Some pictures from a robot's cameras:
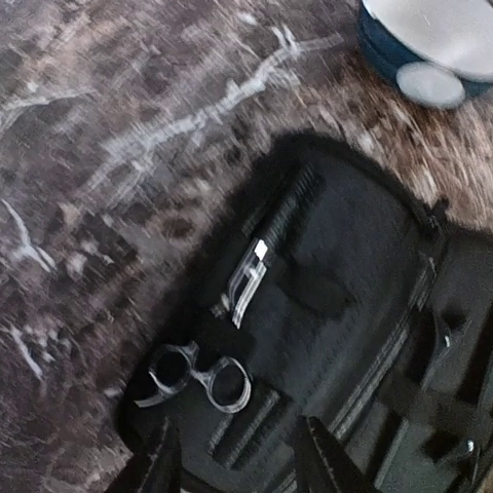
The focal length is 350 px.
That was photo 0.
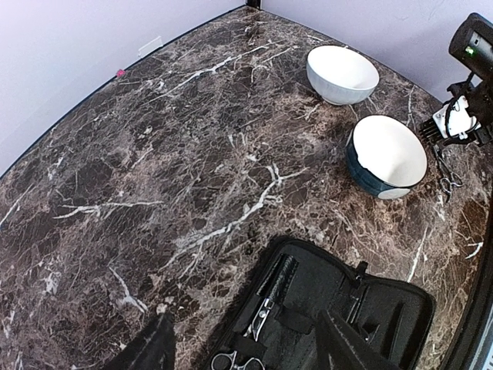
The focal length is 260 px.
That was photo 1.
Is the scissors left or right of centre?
right

